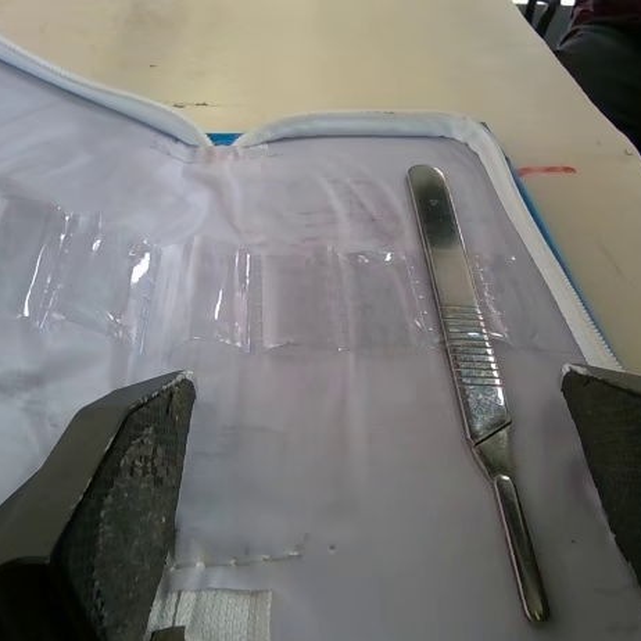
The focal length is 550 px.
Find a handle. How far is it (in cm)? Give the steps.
Pixel: (529, 582)
Edge pixels: (502, 474), (539, 621)
Size in the image = √((539 - 502)² + (621 - 474)²) = 152 px
Real size ≈ 2.2 cm
Depth = focal length · real size / size in the image = 550 · 2.2 / 152 = 8.0 cm
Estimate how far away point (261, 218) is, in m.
0.13
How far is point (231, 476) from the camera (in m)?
0.09
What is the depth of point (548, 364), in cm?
10.6
